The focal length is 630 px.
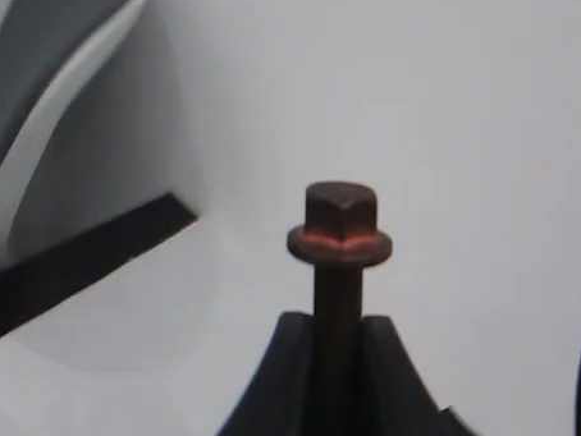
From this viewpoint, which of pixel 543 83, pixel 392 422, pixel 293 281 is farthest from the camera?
pixel 293 281

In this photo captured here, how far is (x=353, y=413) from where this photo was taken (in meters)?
0.114

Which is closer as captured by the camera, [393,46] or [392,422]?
[392,422]

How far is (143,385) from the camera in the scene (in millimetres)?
507

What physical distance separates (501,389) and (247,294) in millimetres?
246

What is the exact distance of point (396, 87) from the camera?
491mm

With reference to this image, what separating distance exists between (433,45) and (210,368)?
0.320 m

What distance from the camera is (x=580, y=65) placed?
1.388 ft

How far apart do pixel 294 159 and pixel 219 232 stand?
0.371 ft

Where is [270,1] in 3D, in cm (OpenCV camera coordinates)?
(-1.6, -17.6, 50.4)

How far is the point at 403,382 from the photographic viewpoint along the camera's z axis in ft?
0.309

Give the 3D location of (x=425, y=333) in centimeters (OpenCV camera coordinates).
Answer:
(11.7, 9.9, 55.0)

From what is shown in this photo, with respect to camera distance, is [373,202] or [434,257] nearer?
[373,202]

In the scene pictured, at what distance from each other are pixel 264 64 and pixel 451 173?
0.592ft

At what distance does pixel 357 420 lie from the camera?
11.3cm

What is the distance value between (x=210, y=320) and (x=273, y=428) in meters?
0.506

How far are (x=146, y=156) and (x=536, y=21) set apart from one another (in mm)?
374

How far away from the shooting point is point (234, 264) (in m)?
0.621

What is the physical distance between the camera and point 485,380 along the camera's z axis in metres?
0.539

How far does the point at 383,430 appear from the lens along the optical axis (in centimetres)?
8.7

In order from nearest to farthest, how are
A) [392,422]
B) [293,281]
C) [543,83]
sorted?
[392,422], [543,83], [293,281]

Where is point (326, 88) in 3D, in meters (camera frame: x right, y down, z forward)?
(0.030, -0.107, 0.516)

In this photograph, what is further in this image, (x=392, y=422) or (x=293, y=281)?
(x=293, y=281)
